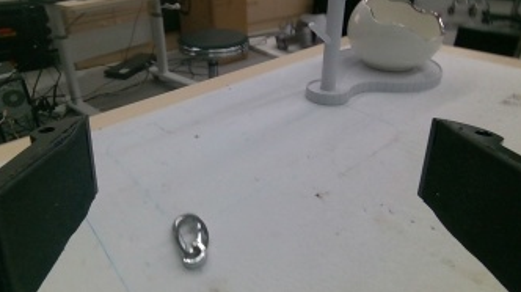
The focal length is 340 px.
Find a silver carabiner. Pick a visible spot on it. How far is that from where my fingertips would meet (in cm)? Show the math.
Where the fingertips would meet: pixel (252, 134), depth ≈ 11.4 cm
Silver carabiner: pixel (189, 225), depth ≈ 27.3 cm
Ahead = object depth - fingertip depth = 27.3 - 11.4 = 15.9 cm
Right of the fingertips ≈ -3.7 cm
Down from the fingertips ≈ 8.4 cm
Distance = √(ahead² + right² + down²) = √(15.9² + (-3.7)² + 8.4²) = 18.4 cm
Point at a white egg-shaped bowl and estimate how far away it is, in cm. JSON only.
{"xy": [394, 30], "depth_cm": 46.6}
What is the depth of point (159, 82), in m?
2.14
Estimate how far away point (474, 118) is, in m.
0.42
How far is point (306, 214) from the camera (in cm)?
28.2
